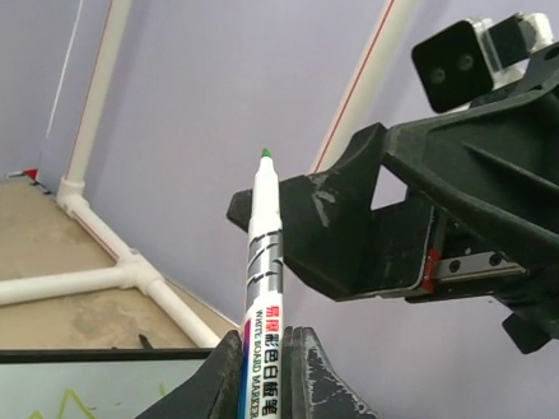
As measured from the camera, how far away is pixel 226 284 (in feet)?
2.639

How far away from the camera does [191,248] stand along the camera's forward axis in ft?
2.688

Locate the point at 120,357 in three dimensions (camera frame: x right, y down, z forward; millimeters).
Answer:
(-84, 78, 287)

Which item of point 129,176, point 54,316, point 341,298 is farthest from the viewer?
point 129,176

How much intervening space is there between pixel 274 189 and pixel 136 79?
2.243 ft

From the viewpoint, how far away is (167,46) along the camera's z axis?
0.768 meters

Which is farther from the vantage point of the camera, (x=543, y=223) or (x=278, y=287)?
(x=543, y=223)

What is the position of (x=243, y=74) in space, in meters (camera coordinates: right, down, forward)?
(-0.045, -0.174, 0.726)

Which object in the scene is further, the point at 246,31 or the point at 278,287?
the point at 246,31

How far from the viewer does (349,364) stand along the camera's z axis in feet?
2.436

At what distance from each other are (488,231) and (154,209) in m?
0.705

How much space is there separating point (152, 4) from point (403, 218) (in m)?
0.621

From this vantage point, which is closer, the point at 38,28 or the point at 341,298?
the point at 341,298

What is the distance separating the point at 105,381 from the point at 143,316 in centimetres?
40.2

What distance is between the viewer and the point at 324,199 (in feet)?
0.853

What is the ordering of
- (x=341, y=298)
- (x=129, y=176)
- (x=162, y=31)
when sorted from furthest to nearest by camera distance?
(x=129, y=176), (x=162, y=31), (x=341, y=298)

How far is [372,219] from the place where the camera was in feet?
0.915

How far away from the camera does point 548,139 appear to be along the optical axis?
205mm

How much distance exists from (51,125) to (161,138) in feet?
0.674

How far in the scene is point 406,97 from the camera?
25.25 inches

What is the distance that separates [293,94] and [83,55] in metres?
0.341

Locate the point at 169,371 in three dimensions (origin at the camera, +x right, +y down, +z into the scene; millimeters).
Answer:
(-62, 91, 305)

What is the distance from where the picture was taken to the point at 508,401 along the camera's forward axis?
2.161 ft
